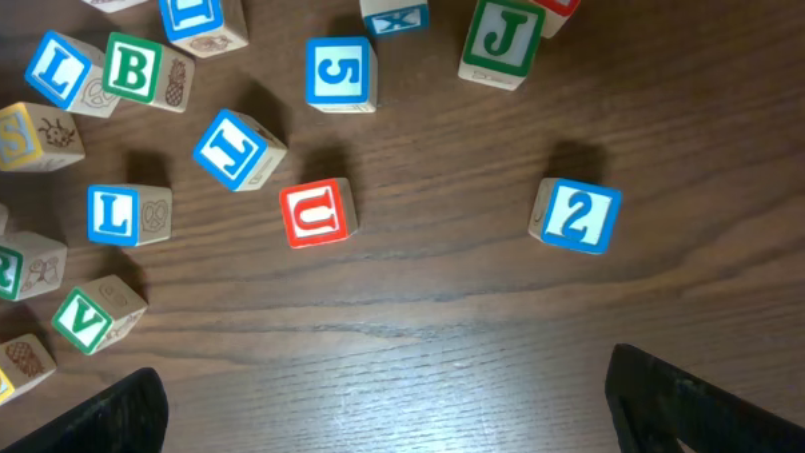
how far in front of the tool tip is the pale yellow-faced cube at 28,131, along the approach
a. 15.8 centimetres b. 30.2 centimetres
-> a
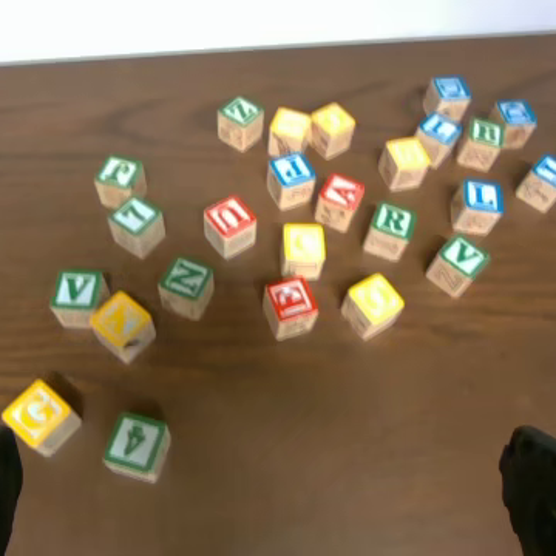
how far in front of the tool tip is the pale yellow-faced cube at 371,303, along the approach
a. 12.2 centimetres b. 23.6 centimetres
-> b
